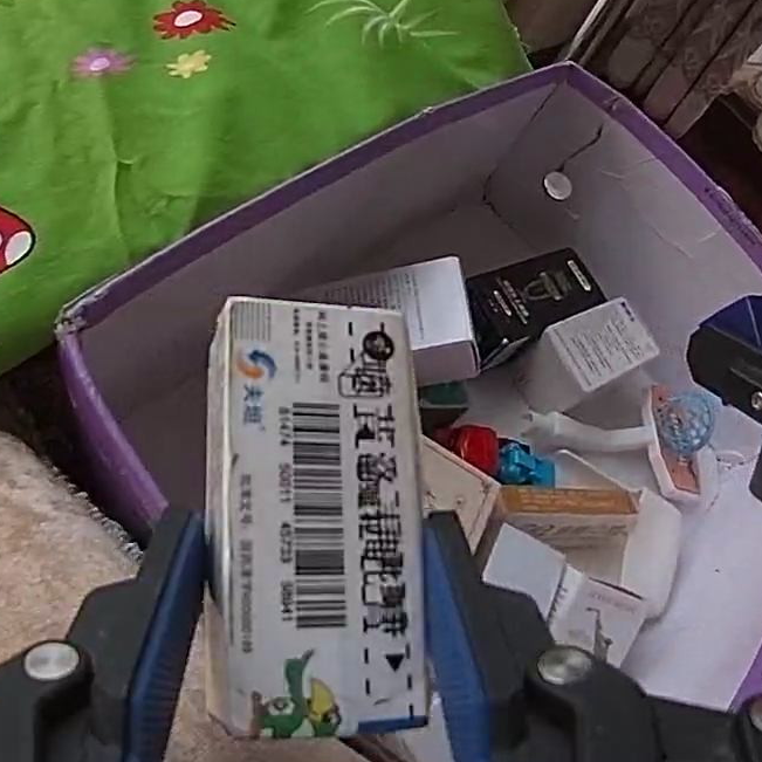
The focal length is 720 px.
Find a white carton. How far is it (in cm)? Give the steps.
Position in the image: (316, 512)
Opposite edges: (205, 519), (423, 515)
Apparent size = sqrt((423 - 205)**2 + (519 - 515)**2) = 218 px
Actual size ~ 3.5 cm
Distance from the camera = focal length * actual size / apparent size = 720 * 3.5 / 218 = 11.6 cm
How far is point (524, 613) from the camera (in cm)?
8.8
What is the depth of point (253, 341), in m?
0.120
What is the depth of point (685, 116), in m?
1.367
